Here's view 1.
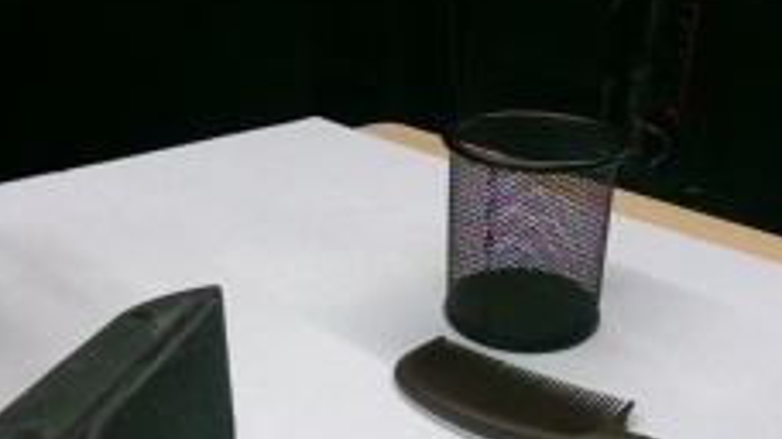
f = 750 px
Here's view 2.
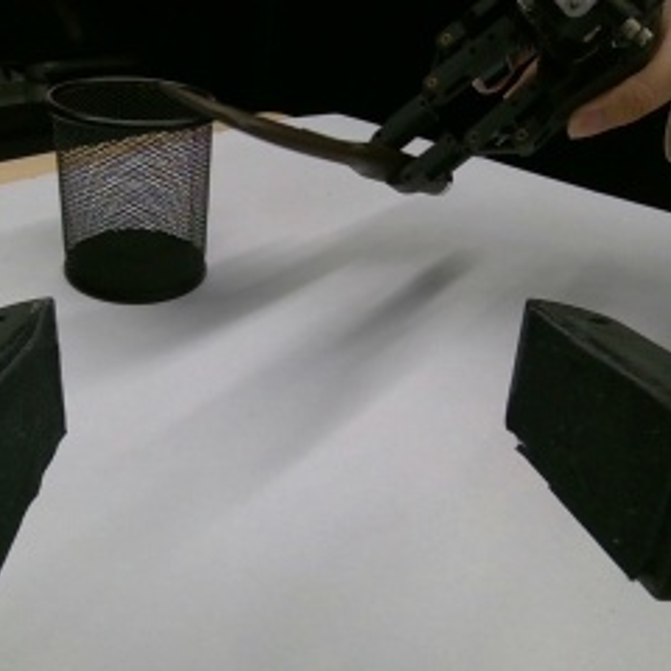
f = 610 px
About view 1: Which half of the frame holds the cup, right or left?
right
